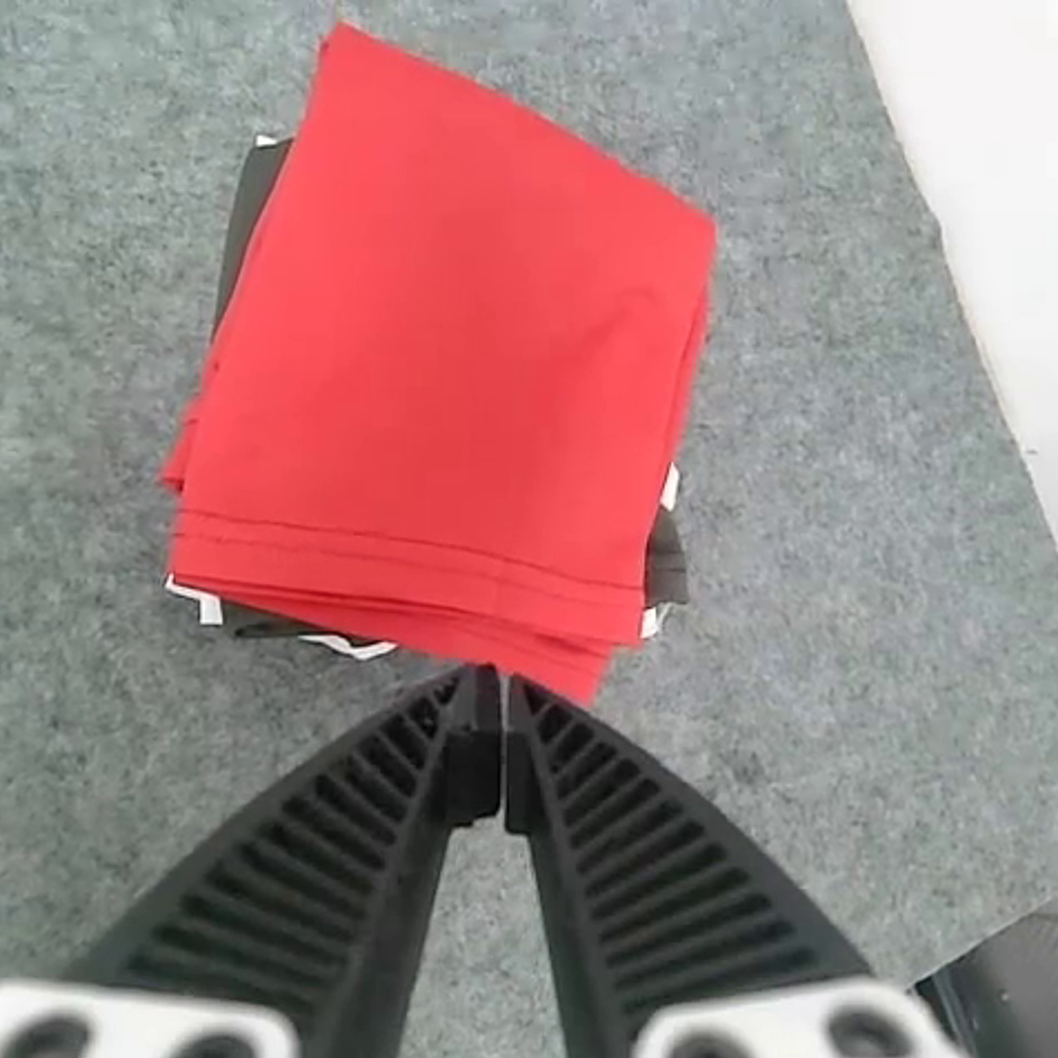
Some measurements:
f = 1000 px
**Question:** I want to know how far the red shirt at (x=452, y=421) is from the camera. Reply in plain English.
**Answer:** The depth of the red shirt at (x=452, y=421) is 29.6cm.

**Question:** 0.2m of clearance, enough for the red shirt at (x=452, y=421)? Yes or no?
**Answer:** yes

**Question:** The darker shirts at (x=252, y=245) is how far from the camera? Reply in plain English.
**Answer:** The estimated depth of the darker shirts at (x=252, y=245) from the camera is 29.2cm.

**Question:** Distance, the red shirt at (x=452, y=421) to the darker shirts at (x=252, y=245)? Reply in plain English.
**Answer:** distance from the red shirt at (x=452, y=421) to the darker shirts at (x=252, y=245) is roughly 7.6cm

